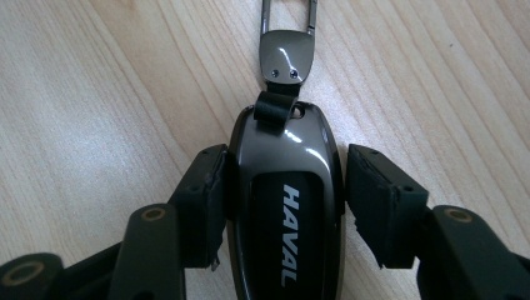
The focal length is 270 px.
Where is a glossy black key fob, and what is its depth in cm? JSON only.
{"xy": [285, 233], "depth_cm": 8.3}
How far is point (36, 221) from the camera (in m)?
0.11
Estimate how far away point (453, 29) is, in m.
0.11
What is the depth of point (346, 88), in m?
0.11
